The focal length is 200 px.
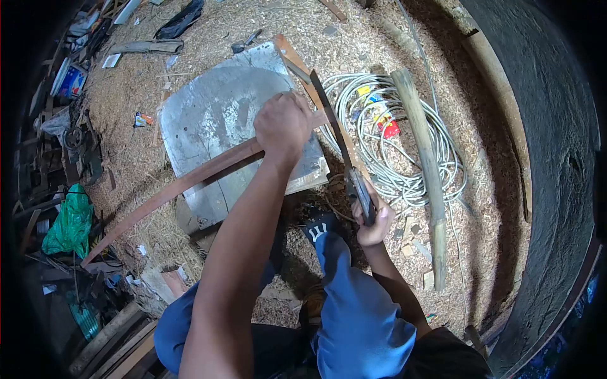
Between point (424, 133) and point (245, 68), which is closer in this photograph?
point (245, 68)

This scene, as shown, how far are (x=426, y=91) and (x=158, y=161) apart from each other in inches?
38.08

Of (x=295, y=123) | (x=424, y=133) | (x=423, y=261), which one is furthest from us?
(x=423, y=261)

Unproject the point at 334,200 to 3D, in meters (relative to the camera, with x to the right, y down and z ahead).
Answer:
(0.067, 0.017, 0.546)

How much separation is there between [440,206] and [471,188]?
0.171 m

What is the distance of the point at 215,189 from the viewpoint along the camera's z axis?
36.8cm

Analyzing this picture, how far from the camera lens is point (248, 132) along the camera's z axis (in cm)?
34.7

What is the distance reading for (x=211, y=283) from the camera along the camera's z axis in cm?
16.4

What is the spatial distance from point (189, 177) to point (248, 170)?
4.97 inches

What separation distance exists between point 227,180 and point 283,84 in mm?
219

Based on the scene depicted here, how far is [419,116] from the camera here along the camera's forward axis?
394 millimetres

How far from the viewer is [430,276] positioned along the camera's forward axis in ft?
1.997

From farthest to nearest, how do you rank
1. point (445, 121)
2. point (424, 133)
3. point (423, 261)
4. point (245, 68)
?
point (423, 261)
point (445, 121)
point (424, 133)
point (245, 68)

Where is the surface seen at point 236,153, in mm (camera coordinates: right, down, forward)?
(-137, -76, 338)

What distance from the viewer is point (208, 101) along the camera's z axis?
327mm

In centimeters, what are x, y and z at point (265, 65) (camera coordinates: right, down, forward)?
(-9.0, -25.6, 31.6)

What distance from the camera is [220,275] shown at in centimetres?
17.0

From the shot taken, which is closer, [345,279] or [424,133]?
[345,279]

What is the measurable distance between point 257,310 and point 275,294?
0.160 metres

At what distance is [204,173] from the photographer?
0.343m

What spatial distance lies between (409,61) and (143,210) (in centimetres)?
85.7

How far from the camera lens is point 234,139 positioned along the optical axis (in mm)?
348

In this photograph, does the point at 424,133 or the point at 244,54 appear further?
the point at 424,133
